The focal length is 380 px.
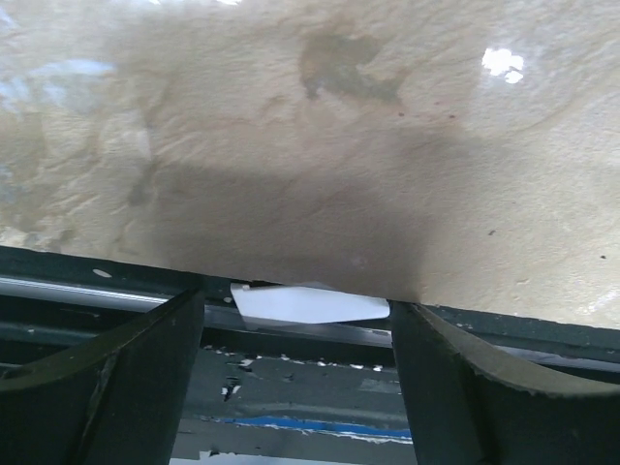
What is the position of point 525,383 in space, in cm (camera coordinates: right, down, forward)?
(3.6, 2.6, 6.5)

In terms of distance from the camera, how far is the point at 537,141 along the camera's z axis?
8.5 cm

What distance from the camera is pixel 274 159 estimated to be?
9.0 cm

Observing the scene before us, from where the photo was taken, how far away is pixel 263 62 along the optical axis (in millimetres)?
74

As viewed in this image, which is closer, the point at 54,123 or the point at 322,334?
the point at 54,123

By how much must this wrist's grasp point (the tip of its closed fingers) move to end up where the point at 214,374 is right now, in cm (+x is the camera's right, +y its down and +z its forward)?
(-3.5, 3.4, 1.1)

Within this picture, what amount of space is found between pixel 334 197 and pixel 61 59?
65mm

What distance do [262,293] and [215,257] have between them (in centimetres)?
2.8

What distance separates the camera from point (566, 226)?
10.3cm

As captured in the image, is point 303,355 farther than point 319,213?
Yes

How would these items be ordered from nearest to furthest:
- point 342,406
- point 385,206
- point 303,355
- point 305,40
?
1. point 305,40
2. point 385,206
3. point 303,355
4. point 342,406

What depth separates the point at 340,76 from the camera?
7.6 cm

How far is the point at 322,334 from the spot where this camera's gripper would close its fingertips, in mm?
19

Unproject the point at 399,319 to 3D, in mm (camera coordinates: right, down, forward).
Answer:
(29, 29, 129)

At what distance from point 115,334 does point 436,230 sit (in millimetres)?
89

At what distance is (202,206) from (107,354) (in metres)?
0.041

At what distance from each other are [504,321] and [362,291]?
0.066 m

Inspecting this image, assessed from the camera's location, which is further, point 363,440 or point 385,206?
point 363,440

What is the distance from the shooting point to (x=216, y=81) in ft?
0.253

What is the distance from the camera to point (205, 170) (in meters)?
0.092

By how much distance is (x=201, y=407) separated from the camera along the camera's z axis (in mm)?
178

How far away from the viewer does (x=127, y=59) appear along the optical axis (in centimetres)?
7.4

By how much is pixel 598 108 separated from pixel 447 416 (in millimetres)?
75

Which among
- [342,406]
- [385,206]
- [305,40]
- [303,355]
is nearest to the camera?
[305,40]

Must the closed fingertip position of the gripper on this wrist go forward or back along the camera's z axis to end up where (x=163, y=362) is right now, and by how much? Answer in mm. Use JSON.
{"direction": "back", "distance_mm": 40}

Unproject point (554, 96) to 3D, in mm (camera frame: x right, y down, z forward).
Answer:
(50, -29, 78)

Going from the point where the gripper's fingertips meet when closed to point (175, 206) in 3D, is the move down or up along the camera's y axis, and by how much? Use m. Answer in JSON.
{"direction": "up", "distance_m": 0.032}
